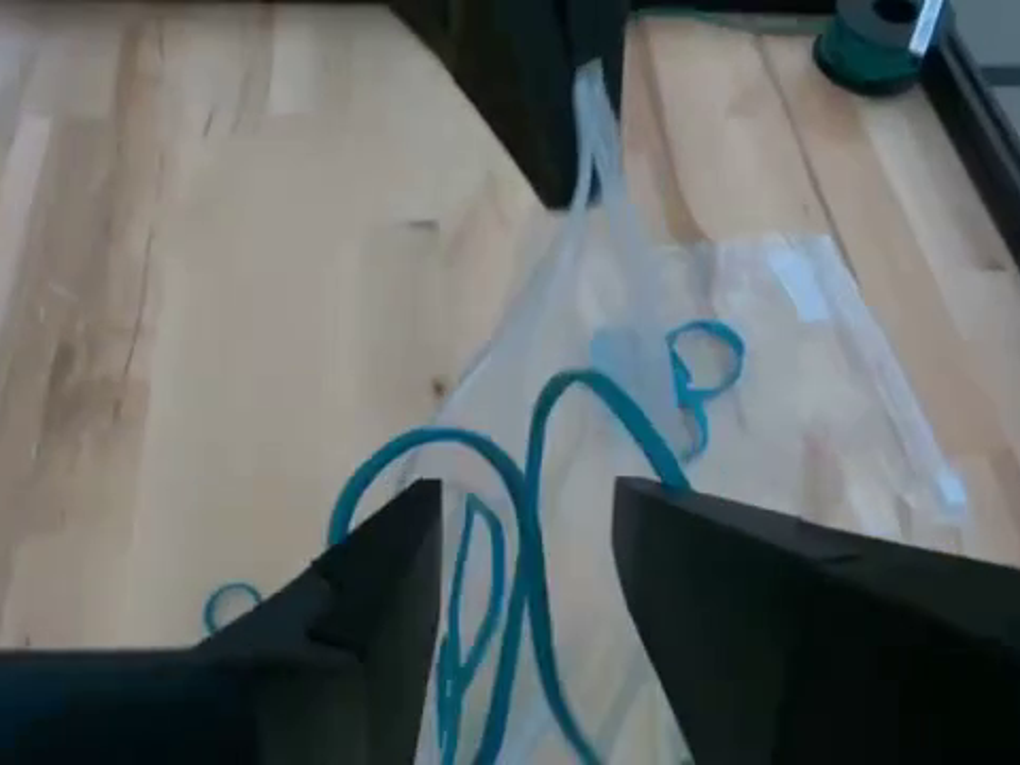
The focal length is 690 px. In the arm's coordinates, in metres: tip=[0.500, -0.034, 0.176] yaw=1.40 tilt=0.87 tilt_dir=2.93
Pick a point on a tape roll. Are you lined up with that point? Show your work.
Tape roll: at (878, 35)
Where the gripper would land, going straight down: (466, 658)
Gap right in the picture ≈ 0.242 m
Gap up in the picture ≈ 0.338 m
Picture right, in the arm's axes = (cos(yaw), sin(yaw)) = (cos(1.40), sin(1.40)) = (0.170, 0.985)
Picture up, in the arm's axes = (-sin(yaw), cos(yaw)) = (-0.985, 0.170)
Move = gap right × picture right + gap up × picture up = 0.242 × (0.170, 0.985) + 0.338 × (-0.985, 0.170) = (-0.292, 0.296) m
Target = tip + move = (0.500, -0.034) + (-0.292, 0.296) = (0.208, 0.262) m
Distance to move = √((-0.292)² + 0.296²) = 0.416 m
Lined up (within 0.02 m)? 0.416 ≥ 0.02, so no
